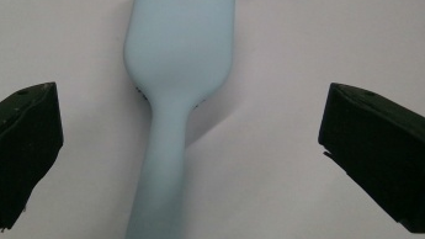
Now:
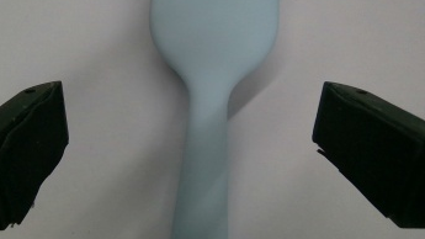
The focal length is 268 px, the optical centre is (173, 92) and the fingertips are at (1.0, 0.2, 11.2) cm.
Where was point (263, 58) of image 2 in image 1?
[220, 83]
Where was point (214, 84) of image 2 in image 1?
[175, 102]
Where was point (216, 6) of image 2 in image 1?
[180, 39]
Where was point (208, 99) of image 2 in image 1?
[169, 115]
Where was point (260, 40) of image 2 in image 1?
[217, 68]
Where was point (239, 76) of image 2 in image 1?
[199, 97]
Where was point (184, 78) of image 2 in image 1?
[149, 97]
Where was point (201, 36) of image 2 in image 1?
[166, 61]
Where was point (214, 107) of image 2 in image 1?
[174, 122]
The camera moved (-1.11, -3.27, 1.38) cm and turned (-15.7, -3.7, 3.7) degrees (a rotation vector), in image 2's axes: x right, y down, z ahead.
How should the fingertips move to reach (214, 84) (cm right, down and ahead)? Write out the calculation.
Match in image 1: (175, 102)
Lens distortion: small
With the camera's turn undone = (175, 102) rotated by (15.7, 3.7, -3.7) degrees = (191, 27)
Parallax in y = 27 - 84 = -57 px
Pixels from centre = 27 - 92 = -65 px
Depth = (focal length * move down - pixels from centre * move ahead) / parallax = (268 * (-3.27) - (-65) * 1.38) / (-57) = (-876.36 - (-89.7)) / (-57) = -786.66 / (-57) = 13.8 cm
Right of the camera = (x - centre x) * depth / focal length = (214 - 173) * 13.8 / 268 = 2.1 cm
Down from the camera = (y - centre y) * depth / focal length = (84 - 92) * 13.8 / 268 = -0.4 cm
Offset = (right, down, depth) - fingertips = (2.1, -0.4, 13.8) - (1.0, 0.2, 11.2) = (1.1, -0.6, 2.6) cm
Between the fingers? no
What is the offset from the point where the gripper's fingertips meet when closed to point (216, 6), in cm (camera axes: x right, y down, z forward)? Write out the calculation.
Match in image 1: (180, 39)
Lens distortion: small
With the camera's turn undone = (180, 39) rotated by (15.7, 3.7, -3.7) degrees = (193, -45)
Parallax in y = -45 - 6 = -51 px
Pixels from centre = -45 - 92 = -137 px
Depth = (focal length * move down - pixels from centre * move ahead) / parallax = (268 * (-3.27) - (-137) * 1.38) / (-51) = (-876.36 - (-189.06)) / (-51) = -687.3 / (-51) = 13.5 cm
Right of the camera = (x - centre x) * depth / focal length = (216 - 173) * 13.5 / 268 = 2.2 cm
Down from the camera = (y - centre y) * depth / focal length = (6 - 92) * 13.5 / 268 = -4.3 cm
Offset = (right, down, depth) - fingertips = (2.2, -4.3, 13.5) - (1.0, 0.2, 11.2) = (1.2, -4.5, 2.3) cm
Between the fingers? no
